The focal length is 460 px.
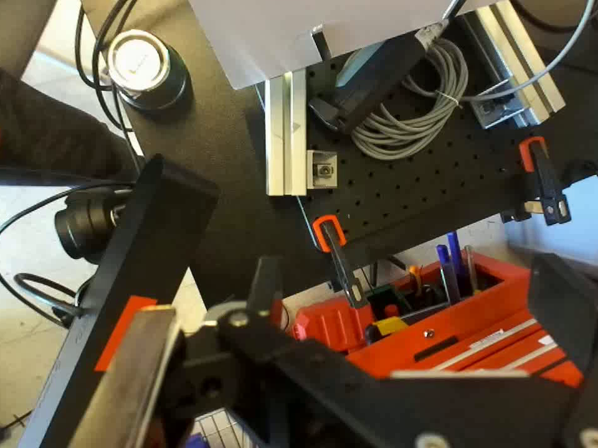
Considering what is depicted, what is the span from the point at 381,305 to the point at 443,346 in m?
0.324

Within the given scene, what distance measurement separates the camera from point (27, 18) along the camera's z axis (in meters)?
0.650

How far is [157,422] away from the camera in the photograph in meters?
0.086

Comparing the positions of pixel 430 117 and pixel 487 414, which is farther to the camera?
pixel 430 117

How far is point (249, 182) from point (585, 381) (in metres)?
0.456

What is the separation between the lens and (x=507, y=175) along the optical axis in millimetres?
557

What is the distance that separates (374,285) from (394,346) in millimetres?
443

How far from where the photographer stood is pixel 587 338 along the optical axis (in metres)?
0.122

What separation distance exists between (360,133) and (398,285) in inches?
35.10

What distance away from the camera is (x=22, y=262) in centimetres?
127.5

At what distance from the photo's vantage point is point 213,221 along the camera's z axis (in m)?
0.517

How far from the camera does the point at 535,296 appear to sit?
15.1 cm

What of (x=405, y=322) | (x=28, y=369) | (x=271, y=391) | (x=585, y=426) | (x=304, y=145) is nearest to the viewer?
(x=585, y=426)

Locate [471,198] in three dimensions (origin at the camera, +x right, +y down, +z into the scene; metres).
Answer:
(0.213, -0.031, 0.553)

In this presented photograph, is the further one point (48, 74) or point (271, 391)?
point (48, 74)

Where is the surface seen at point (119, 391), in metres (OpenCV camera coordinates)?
(-0.034, 0.032, 0.090)

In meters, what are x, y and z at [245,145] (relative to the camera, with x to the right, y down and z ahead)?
(-0.059, -0.088, 0.512)

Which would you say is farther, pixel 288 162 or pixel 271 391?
pixel 288 162

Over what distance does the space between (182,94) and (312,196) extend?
177 mm

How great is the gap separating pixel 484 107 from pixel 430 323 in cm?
53.5

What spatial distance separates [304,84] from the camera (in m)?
0.467

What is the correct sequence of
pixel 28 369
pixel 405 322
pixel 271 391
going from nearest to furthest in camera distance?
1. pixel 271 391
2. pixel 405 322
3. pixel 28 369

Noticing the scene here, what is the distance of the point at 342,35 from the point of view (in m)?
0.377
